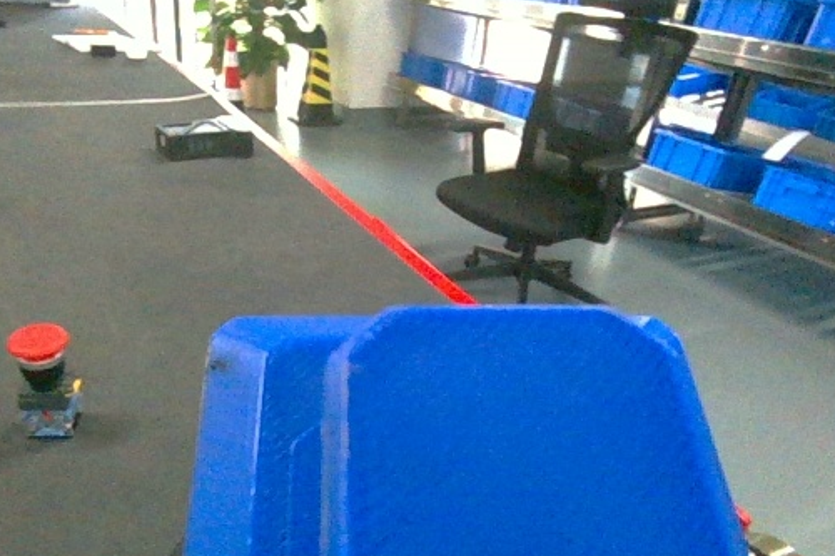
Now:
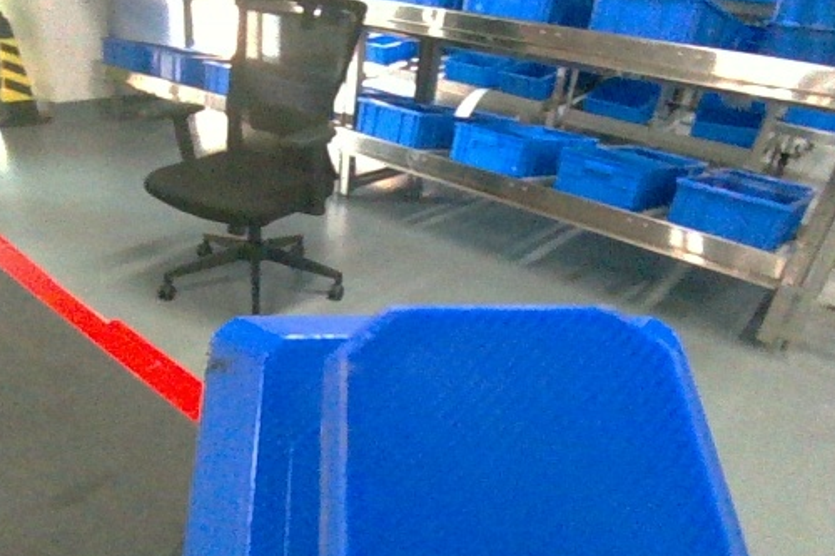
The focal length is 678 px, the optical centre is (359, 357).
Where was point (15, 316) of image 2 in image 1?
[403, 294]
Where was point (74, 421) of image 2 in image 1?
hidden
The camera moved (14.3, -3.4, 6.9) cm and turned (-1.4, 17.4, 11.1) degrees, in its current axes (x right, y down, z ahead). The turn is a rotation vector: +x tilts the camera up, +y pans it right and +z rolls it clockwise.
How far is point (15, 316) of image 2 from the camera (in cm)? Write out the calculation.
In image 1: (403, 294)
Lens distortion: small
Without the rotation = (403, 294) rotated by (1.4, -17.4, -11.1) degrees = (180, 288)
Shift in x = 180 - 15 = 165 px
Pixels from centre = 180 - 359 = -179 px
Depth = (focal length · move right - pixels from centre · move ahead) / shift = (678 · 14.3 - (-179) · 6.9) / 165 = (9695.4 - (-1235.1)) / 165 = 10930.5 / 165 = 66.2 cm
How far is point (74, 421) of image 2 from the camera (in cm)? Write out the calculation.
In image 1: hidden, so can't triangulate
Estimated depth ≈ 52.1 cm
